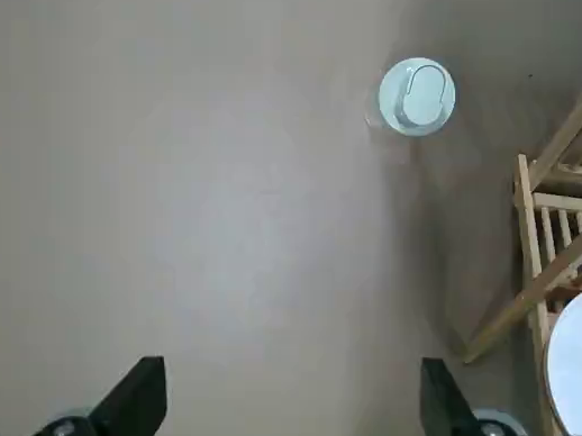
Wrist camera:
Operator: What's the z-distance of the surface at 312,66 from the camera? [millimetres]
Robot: 559 millimetres
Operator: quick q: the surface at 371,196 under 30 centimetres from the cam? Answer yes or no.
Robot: No
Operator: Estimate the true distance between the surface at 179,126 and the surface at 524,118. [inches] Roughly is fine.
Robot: 18 inches
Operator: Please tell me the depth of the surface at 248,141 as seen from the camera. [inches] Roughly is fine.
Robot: 23 inches
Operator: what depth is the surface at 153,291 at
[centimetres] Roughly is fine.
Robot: 64 centimetres
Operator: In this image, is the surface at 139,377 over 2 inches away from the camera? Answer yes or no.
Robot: Yes
